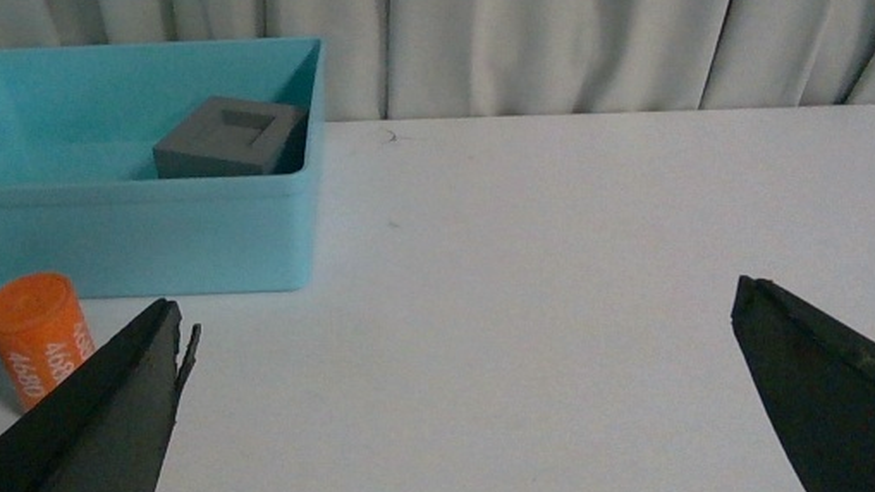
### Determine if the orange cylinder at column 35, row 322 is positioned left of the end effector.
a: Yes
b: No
a

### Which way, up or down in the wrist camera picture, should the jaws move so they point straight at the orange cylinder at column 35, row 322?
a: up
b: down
b

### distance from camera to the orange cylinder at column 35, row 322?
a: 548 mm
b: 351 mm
b

